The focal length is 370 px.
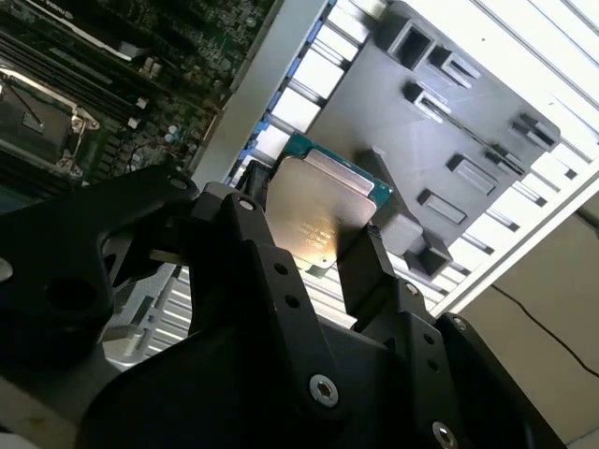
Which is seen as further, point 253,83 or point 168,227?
point 253,83

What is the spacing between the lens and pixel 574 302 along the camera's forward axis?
156.3 cm

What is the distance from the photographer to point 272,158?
1.260ft

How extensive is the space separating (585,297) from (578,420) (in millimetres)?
1074

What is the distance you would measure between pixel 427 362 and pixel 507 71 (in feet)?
1.173

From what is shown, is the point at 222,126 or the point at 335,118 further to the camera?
the point at 335,118

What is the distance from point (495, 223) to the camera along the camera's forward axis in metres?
0.431

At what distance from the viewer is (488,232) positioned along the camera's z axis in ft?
1.434

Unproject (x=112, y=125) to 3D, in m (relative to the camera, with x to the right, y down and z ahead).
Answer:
(-0.173, -0.091, 0.342)

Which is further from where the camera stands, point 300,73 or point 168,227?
point 300,73

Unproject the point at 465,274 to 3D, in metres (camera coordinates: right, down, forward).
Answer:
(0.213, 0.065, 0.471)

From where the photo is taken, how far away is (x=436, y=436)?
0.065 m

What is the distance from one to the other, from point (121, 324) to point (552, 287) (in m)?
1.723

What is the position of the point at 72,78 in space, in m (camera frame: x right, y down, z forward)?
(-0.197, -0.127, 0.319)

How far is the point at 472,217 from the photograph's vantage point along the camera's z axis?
0.417 meters

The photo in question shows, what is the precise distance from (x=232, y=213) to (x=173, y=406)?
0.055 m

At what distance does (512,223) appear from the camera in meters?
0.432

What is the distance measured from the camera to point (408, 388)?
0.076 metres

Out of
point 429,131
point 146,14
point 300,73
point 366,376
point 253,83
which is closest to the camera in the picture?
point 366,376

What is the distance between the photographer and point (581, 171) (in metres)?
0.398

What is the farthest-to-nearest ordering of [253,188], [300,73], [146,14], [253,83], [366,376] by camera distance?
[300,73] > [146,14] > [253,83] > [253,188] > [366,376]

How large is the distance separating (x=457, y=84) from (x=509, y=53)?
2.21 inches

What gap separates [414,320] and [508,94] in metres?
0.336
